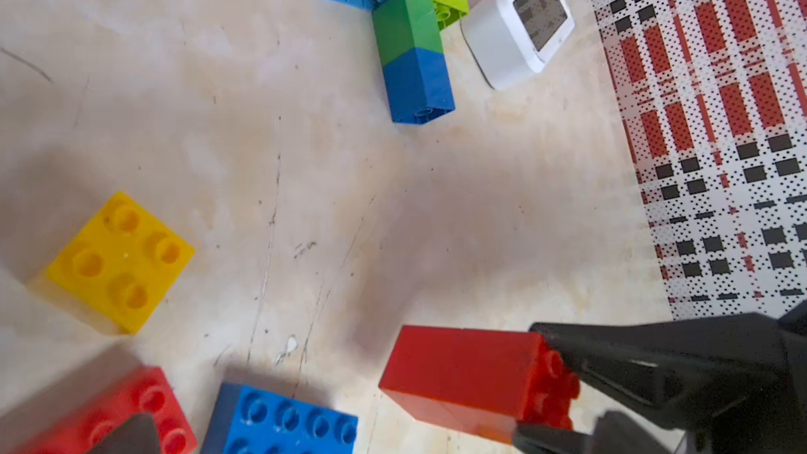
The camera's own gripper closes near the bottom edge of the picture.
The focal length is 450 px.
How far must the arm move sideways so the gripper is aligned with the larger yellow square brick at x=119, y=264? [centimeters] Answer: Close to 7.9 cm left.
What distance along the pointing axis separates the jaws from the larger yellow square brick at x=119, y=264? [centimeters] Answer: The larger yellow square brick at x=119, y=264 is 5.2 cm ahead.
